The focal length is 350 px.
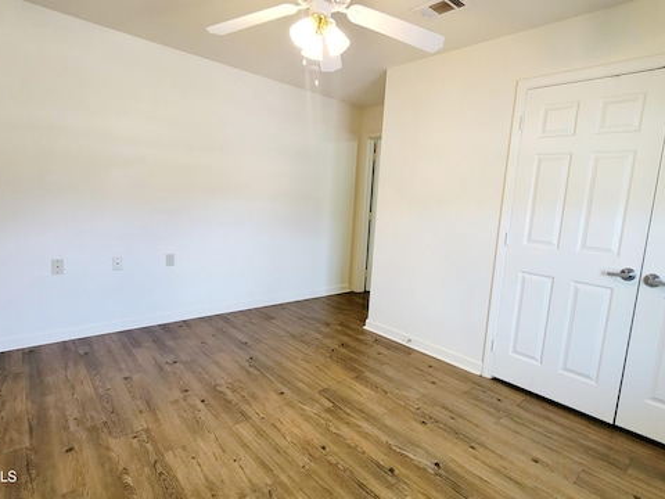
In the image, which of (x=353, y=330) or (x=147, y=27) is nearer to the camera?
(x=147, y=27)

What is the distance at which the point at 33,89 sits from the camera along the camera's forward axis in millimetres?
2733

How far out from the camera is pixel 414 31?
1575mm

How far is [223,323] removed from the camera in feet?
11.7

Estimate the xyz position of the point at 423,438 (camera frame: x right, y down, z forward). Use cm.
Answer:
(51, 105, 194)

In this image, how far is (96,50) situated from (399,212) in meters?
2.78

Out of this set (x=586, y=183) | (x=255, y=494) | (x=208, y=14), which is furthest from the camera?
(x=208, y=14)

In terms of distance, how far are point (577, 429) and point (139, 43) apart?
4304 mm

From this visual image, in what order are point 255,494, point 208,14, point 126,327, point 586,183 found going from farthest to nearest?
point 126,327, point 208,14, point 586,183, point 255,494

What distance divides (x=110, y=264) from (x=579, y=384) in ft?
12.2

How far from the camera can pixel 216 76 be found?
3504mm

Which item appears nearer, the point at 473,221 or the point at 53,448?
the point at 53,448

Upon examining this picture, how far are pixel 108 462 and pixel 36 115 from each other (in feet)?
8.17

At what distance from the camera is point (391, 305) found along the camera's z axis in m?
3.37

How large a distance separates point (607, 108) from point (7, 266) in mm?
4205

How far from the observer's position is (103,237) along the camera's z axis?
3117mm

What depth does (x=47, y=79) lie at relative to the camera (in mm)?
2769

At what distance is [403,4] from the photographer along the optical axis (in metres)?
2.13

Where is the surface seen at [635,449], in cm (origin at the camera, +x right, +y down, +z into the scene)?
(170, 112, 187)

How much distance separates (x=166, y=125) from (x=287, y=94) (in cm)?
135

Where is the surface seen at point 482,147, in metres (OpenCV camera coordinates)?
(1.14, -0.77, 2.59)

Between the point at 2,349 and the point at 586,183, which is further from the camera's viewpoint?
the point at 2,349

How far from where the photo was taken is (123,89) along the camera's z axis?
3.07 meters
